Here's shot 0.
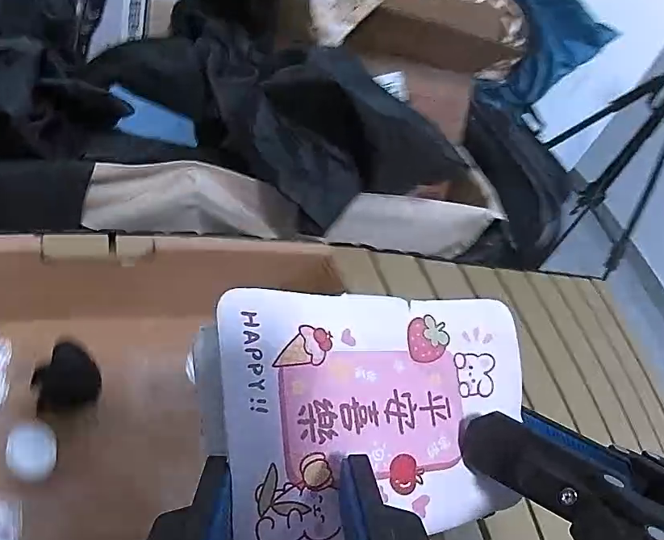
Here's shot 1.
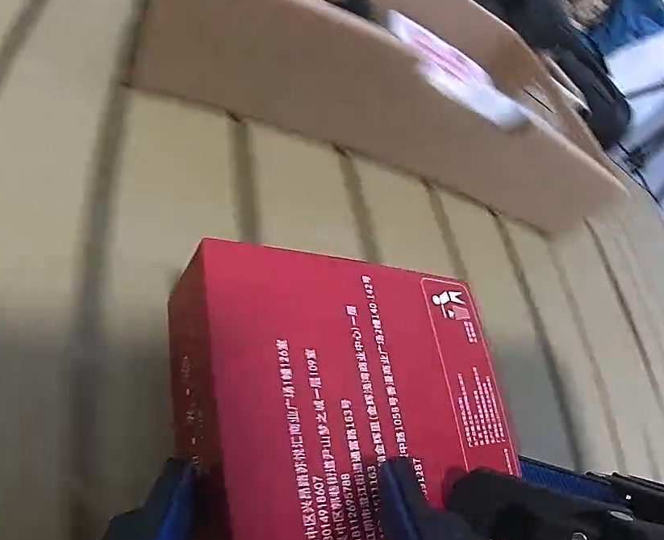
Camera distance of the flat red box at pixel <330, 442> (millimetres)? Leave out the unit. 119
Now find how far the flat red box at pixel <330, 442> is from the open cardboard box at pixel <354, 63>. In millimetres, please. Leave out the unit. 165
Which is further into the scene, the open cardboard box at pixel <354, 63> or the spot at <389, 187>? spot at <389, 187>
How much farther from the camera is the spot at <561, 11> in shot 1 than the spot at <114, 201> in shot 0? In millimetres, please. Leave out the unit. 127
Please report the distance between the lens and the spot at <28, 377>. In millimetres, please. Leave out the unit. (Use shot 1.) 119
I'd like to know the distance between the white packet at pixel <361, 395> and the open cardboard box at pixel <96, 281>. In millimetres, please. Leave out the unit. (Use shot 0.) 213
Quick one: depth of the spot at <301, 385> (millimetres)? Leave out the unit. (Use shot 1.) 124
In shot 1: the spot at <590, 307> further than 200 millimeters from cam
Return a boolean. True
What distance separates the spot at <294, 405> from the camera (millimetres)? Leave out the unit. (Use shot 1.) 121
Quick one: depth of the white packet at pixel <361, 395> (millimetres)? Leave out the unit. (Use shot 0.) 132
